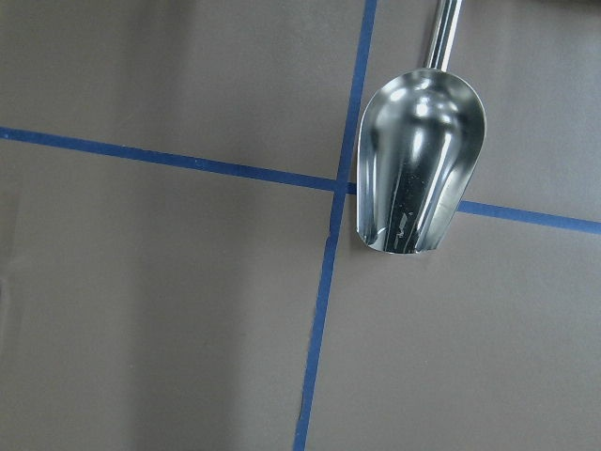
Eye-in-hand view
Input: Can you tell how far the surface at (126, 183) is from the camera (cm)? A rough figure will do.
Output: 37
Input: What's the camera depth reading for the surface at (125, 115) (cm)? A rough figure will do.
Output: 37
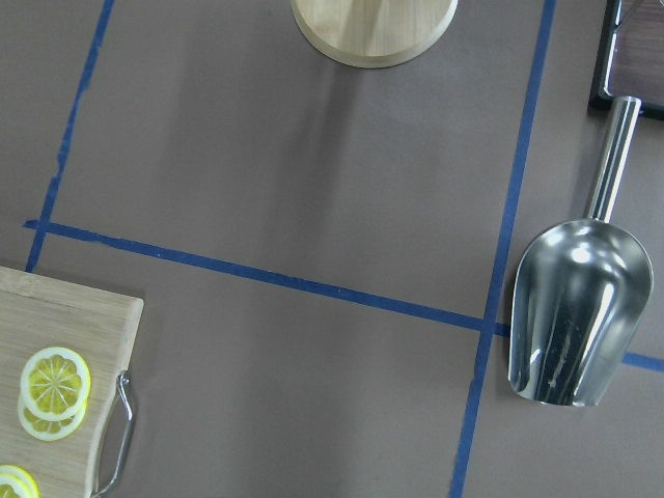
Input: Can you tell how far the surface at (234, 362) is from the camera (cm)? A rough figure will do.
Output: 41
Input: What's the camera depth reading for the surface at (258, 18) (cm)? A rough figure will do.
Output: 44
